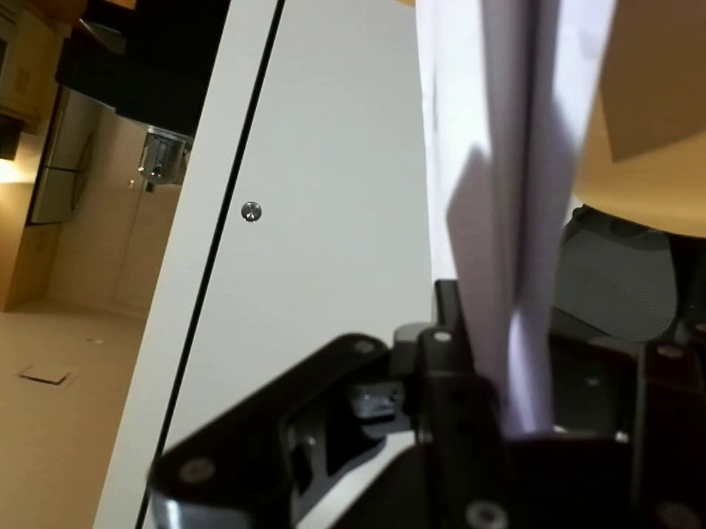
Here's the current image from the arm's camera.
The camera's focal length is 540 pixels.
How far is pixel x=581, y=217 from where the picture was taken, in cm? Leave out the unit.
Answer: 126.4
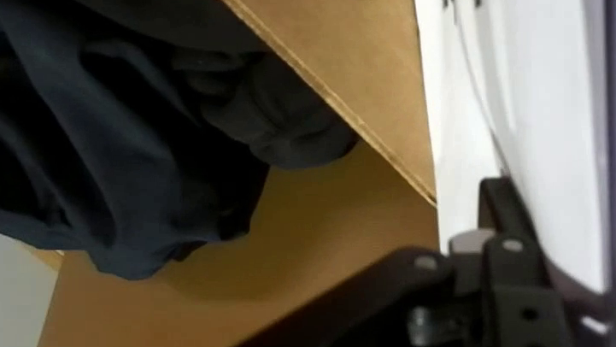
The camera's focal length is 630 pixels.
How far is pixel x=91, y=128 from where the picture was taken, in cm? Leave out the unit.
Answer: 41.2
